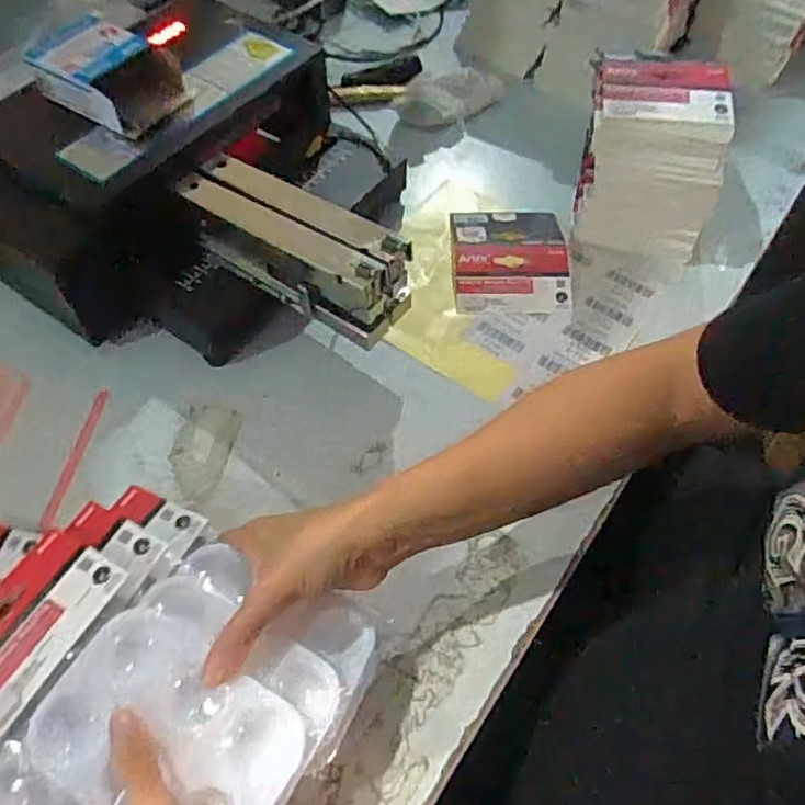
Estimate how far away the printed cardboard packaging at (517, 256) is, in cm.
60.4
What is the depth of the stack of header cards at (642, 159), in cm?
57.9
